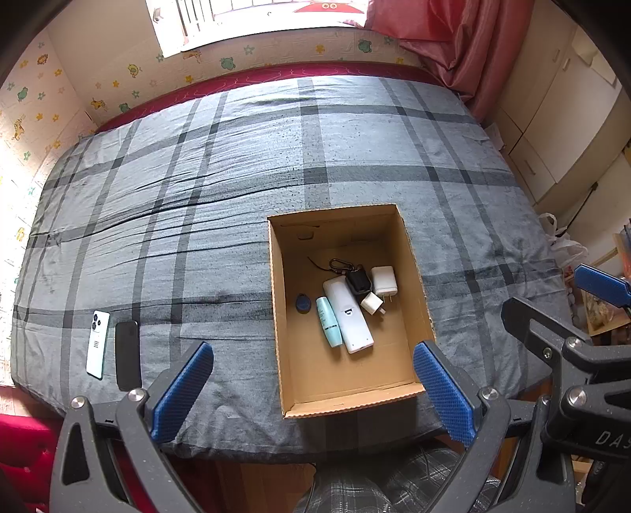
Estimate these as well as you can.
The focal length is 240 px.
Which side is the small blue oval tag on compared to the open cardboard box @ (409, 252) in the image, right or left? left
Where the black phone is the reference, is the smaller white charger @ (372, 304) right or left of it in the photo? right
Which side of the image would the black phone move toward on its way to the white remote control, the left or the right? right
Is a gripper opening of 1 inch too small to fit around the white remote control? Return a boolean. true
Toward which side of the frame must the black phone be moved to get to the carabiner? Say left or right. right
In relation to the black phone, is the light blue tube right or left in the image? right
In the camera image, is the black phone up or down from the carabiner? down
Determine if the black phone sits right or left of the bigger white charger @ (384, 279) in the picture. left
